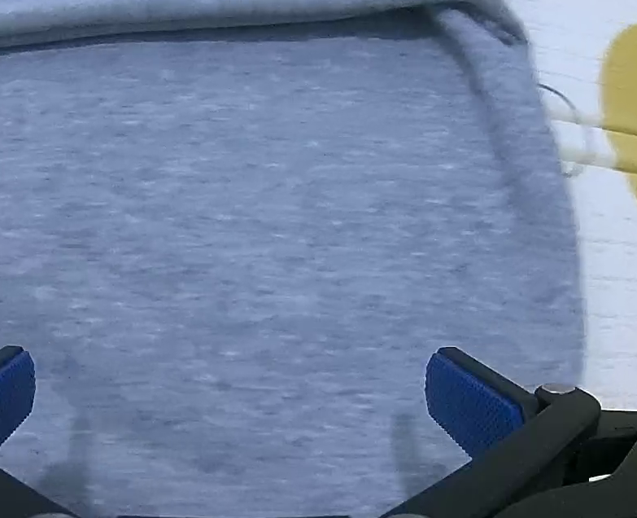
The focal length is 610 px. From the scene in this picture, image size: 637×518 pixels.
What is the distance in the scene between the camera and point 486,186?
0.262 m

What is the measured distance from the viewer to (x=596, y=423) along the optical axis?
84mm

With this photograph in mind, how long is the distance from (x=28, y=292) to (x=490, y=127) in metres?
0.213

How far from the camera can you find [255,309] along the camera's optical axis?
235mm

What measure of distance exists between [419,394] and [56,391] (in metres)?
0.137

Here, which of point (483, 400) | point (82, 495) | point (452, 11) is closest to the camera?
point (483, 400)

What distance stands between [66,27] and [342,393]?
0.696 ft

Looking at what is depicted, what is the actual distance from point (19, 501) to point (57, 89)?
0.801 feet

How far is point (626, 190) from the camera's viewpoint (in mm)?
283

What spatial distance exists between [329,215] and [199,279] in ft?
0.193

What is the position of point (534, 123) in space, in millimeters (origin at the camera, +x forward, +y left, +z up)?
(265, -100, 59)

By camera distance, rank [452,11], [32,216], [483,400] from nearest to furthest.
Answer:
[483,400] → [32,216] → [452,11]

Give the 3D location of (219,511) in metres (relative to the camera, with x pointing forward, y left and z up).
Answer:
(0.205, 0.033, -0.091)

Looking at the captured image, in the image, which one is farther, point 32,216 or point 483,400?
point 32,216

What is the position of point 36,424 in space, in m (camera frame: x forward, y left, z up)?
(0.209, 0.104, -0.065)

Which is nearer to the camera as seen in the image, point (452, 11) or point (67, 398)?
point (67, 398)

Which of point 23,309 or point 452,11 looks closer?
point 23,309

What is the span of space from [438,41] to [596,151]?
98 mm

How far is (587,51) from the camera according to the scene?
313mm

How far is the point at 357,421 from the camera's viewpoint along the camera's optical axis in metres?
0.223

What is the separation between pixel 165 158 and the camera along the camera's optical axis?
254 mm

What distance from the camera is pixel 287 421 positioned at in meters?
0.221

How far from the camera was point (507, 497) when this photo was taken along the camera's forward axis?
0.067 m
